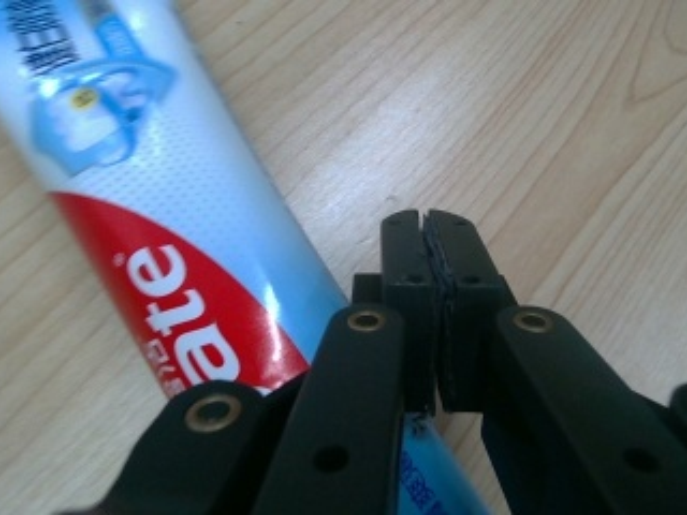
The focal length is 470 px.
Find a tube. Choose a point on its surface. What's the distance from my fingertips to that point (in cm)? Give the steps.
Where the fingertips would meet: at (434, 266), depth: about 11.2 cm
Tube: at (153, 215), depth: about 9.4 cm
Forward = object depth - fingertip depth = 9.4 - 11.2 = -1.8 cm
Right of the fingertips: about -5.8 cm
Down from the fingertips: about -1.0 cm
Straight-line distance = sqrt(forward^2 + right^2 + down^2) = sqrt((-1.8)^2 + (-5.8)^2 + (-1.0)^2) = 6.2 cm
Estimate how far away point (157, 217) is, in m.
0.09
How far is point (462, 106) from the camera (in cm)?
13.8
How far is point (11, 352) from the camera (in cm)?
10.6
